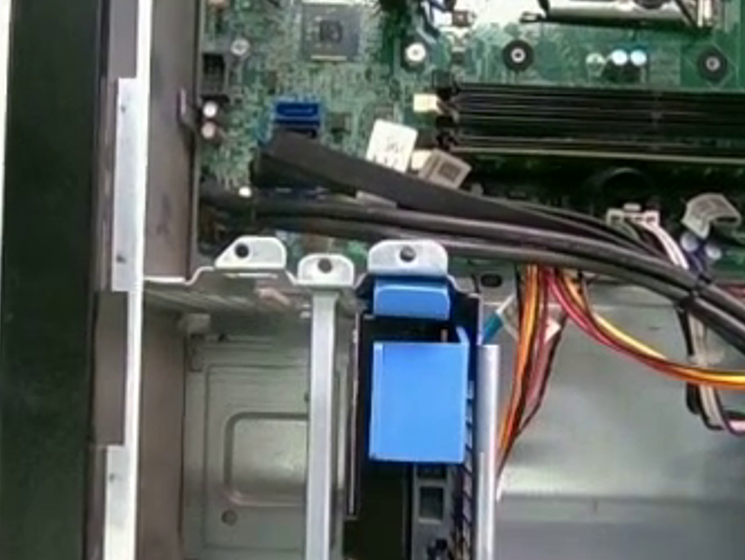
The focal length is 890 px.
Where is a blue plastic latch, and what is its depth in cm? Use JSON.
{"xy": [417, 377], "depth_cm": 19.3}
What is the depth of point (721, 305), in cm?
27.3
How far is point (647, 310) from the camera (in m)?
0.35
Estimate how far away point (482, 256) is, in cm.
26.5
